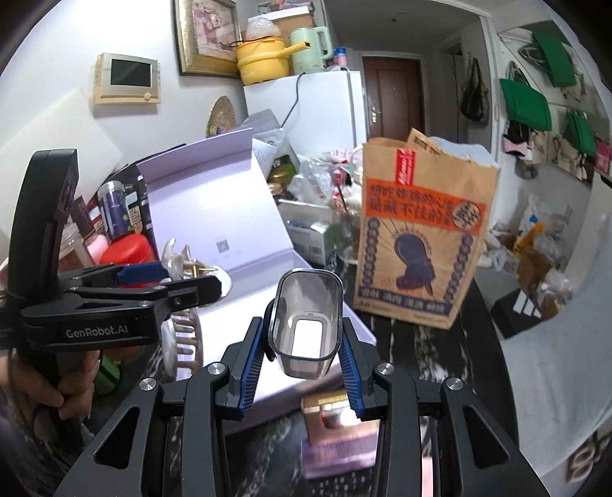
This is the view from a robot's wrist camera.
Would you say point (477, 129) sits under 260 cm away from the camera?
[a] No [b] Yes

[b]

I need to know: is point (322, 209) nearer the camera than point (379, 100) is?
[a] No [b] Yes

[b]

Next, the distance between point (379, 100) and point (471, 405).
[a] 219.5 cm [b] 709.2 cm [c] 1274.9 cm [d] 394.6 cm

[d]

Please verify whether the lens is less than 70 cm from point (221, 208).
[a] No [b] Yes

[b]

Which sits closer to the camera, point (348, 250) or point (357, 288), in this frame?
[a] point (357, 288) [b] point (348, 250)

[a]

I need to know if point (471, 405) is closer than 2.4 cm to the camera.
[a] No [b] Yes

[a]

What is the distance between point (477, 129) and point (357, 288), measured point to point?
[a] 222.3 cm [b] 115.9 cm

[a]

